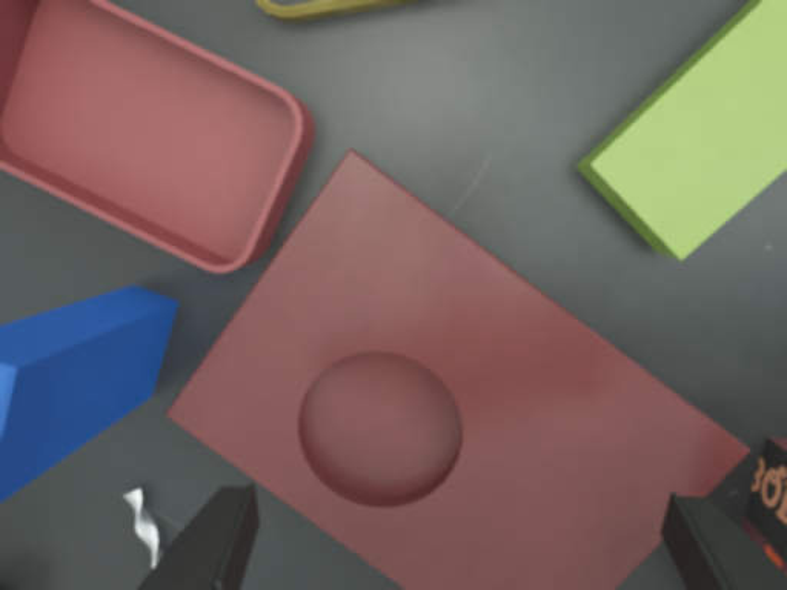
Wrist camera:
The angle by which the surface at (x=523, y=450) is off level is 0 degrees.
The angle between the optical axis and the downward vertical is 12 degrees.
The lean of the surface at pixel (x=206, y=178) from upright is 90 degrees.
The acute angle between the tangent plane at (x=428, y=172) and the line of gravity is 90 degrees.
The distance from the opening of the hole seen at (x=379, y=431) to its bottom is 0.007 m.
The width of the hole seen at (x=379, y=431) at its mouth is 0.044 m.
